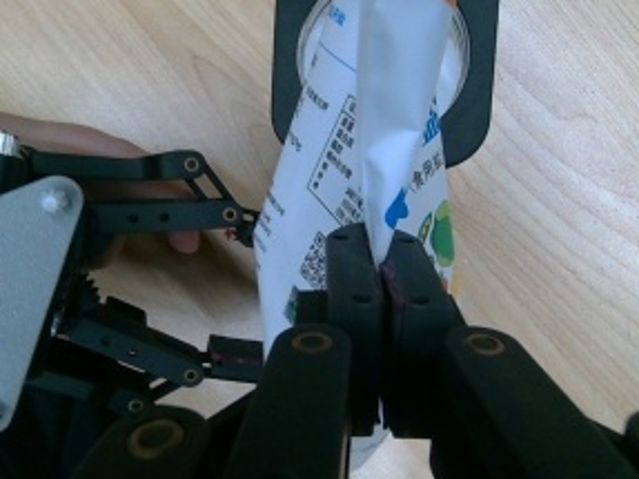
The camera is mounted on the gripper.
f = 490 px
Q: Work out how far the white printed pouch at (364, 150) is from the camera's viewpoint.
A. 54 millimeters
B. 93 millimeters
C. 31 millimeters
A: B
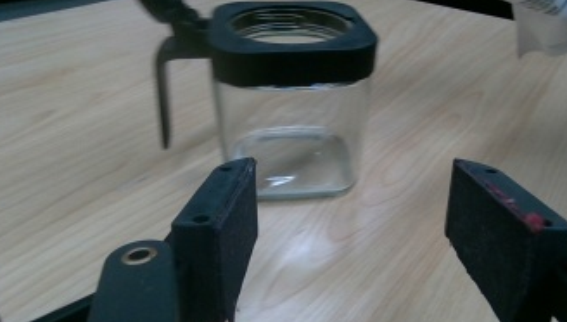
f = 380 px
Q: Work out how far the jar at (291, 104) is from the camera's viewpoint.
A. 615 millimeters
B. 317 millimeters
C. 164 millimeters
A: C
